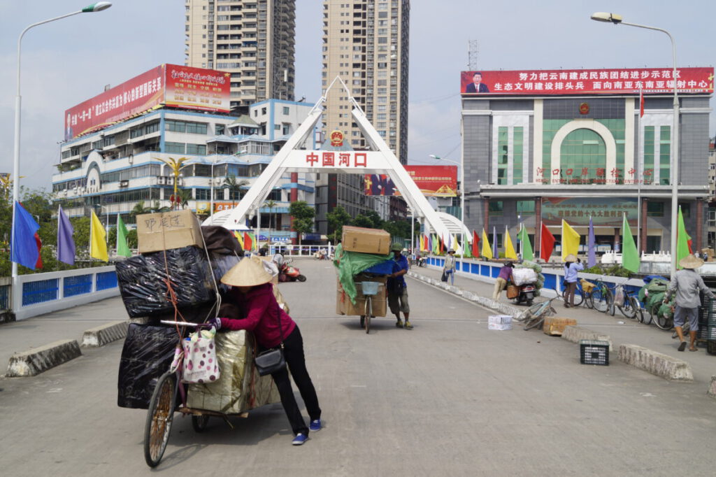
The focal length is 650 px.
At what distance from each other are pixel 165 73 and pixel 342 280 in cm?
7225

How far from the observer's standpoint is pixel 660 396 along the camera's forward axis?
24.5 ft

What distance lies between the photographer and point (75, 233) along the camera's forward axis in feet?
102

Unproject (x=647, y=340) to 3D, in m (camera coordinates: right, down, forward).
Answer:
(5.53, 1.95, 12.44)

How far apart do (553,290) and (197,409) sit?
1868 cm

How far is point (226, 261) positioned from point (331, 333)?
6.85 metres

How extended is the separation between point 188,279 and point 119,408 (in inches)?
81.3

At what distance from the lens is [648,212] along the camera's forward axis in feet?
236

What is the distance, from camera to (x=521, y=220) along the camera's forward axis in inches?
2847

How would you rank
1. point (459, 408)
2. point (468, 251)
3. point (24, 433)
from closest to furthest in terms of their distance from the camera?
point (24, 433) < point (459, 408) < point (468, 251)

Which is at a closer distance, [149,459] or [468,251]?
[149,459]

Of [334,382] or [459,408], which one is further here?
[334,382]

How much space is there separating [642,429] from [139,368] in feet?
14.6

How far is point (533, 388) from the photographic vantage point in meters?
7.67

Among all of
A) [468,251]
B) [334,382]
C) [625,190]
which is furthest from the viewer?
[625,190]

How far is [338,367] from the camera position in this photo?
8.87m

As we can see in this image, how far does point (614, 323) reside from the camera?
15.6 m

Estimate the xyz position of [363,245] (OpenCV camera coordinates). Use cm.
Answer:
(10, 14, 1268)

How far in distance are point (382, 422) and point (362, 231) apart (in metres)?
6.96

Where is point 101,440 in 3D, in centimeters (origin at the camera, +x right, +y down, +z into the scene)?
(-211, 167, 538)

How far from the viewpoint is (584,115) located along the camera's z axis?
7288cm

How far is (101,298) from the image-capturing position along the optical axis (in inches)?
781

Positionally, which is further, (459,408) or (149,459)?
(459,408)
